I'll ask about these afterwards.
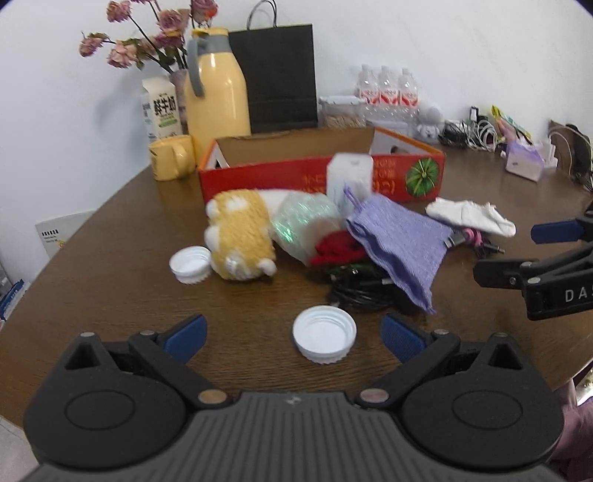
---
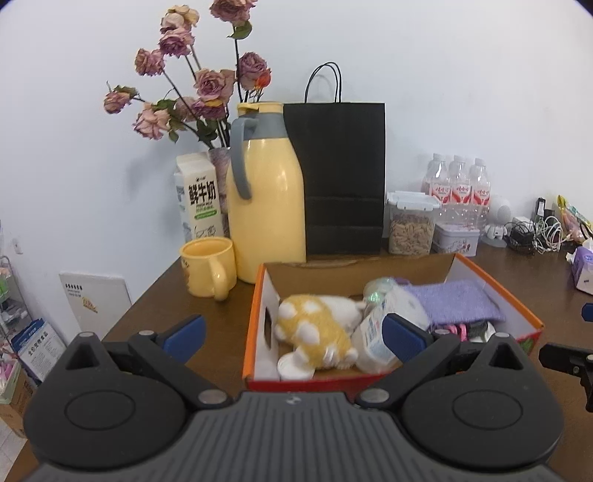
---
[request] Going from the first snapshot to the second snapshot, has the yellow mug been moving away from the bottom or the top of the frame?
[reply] the top
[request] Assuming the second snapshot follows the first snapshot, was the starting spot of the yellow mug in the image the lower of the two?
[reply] no
